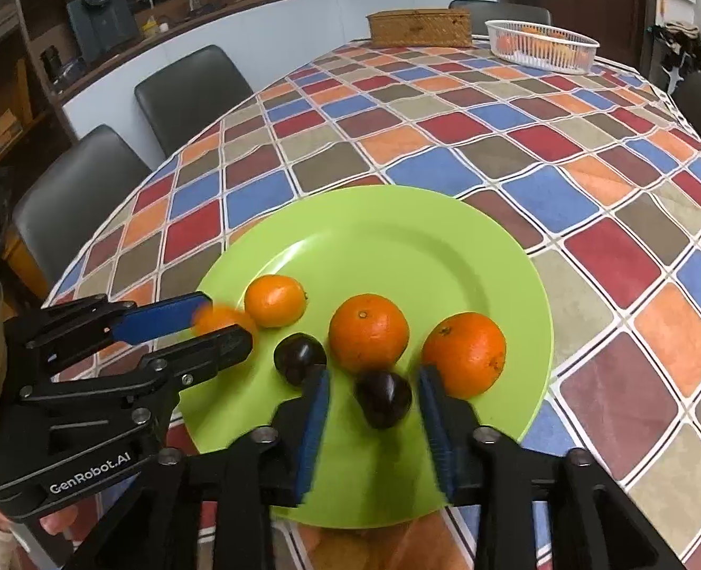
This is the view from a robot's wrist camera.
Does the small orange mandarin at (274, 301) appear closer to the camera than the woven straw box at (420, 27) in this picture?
Yes
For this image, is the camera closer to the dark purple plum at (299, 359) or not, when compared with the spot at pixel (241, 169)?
Yes
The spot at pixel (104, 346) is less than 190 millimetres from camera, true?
Yes
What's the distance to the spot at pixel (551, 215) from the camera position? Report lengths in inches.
About 8.3 inches from the camera.
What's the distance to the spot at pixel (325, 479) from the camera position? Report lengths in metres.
That's 0.127 metres.
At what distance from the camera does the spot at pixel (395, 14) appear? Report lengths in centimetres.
Roughly 57.9 centimetres from the viewpoint.
